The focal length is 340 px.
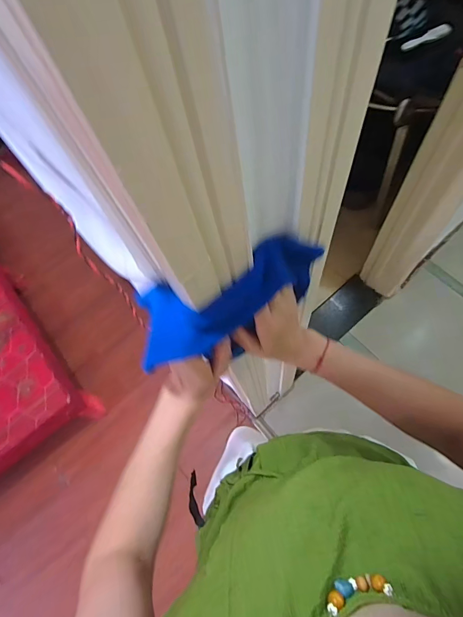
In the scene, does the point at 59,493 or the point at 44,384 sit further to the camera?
the point at 59,493

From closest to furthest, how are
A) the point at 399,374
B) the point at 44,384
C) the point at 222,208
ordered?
the point at 222,208 → the point at 399,374 → the point at 44,384

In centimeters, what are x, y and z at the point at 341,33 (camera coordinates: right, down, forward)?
(6.3, -15.6, 19.6)

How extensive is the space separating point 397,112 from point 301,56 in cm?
119.7

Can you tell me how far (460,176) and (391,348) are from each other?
829 mm

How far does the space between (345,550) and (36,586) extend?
162.3 cm

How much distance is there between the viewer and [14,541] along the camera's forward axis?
135.4 centimetres

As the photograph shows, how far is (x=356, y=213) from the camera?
1.590 m

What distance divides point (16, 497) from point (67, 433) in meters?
0.294

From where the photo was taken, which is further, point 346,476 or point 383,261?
point 383,261

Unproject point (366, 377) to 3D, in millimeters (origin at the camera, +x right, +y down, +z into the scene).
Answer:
(175, 90, 444)

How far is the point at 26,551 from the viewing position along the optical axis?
1344mm

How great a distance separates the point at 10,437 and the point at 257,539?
4.086 feet

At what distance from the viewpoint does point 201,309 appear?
0.326 m

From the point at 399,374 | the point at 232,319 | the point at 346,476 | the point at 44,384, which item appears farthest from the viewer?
the point at 44,384

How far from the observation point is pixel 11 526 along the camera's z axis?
1.361 meters

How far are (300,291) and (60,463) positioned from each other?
1.472 m

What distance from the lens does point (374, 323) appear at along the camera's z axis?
157.0cm

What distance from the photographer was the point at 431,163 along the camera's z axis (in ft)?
3.095

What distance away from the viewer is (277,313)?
0.398 metres

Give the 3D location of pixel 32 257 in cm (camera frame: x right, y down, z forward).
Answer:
(-98.4, -25.1, 169.6)

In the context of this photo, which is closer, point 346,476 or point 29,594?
point 346,476

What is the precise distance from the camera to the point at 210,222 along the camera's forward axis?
243 mm
